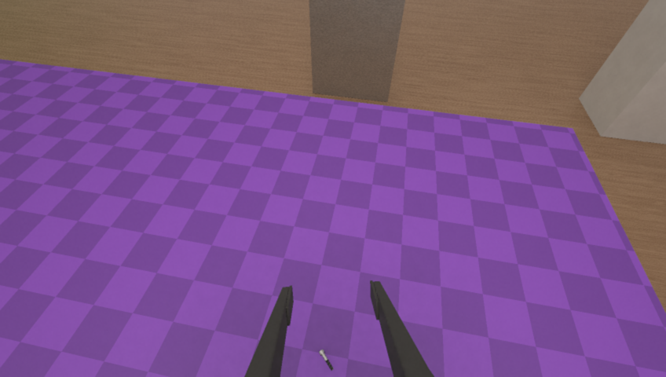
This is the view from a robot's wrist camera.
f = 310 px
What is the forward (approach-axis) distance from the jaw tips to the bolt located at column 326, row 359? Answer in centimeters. 8.8
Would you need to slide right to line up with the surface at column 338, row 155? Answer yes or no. Yes.
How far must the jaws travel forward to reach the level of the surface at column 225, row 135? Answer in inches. 12.9
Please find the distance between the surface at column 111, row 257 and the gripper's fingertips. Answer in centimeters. 28.8
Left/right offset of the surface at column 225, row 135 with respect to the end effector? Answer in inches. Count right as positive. -5.6
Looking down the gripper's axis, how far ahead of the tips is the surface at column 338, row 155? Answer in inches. 11.5
